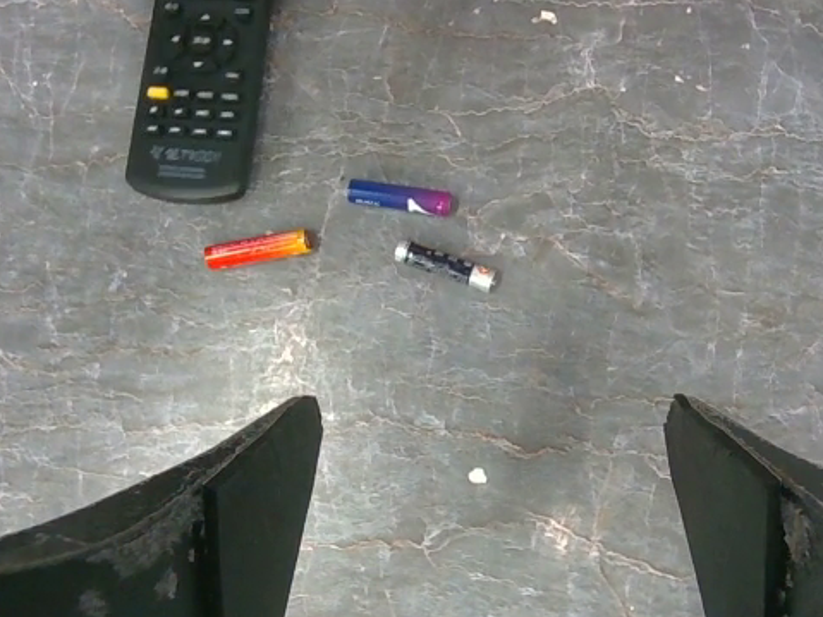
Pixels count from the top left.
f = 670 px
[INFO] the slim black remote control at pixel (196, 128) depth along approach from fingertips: 15.3 centimetres
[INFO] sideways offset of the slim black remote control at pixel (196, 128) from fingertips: 11.7 centimetres to the left
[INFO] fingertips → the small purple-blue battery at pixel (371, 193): 16.0 centimetres
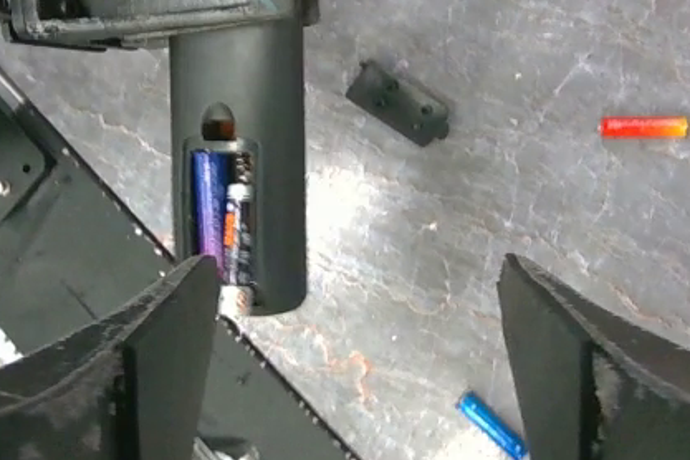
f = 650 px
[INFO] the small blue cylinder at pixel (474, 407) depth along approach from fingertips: 4.9 centimetres
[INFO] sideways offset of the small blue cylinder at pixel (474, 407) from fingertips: 6.1 centimetres to the right
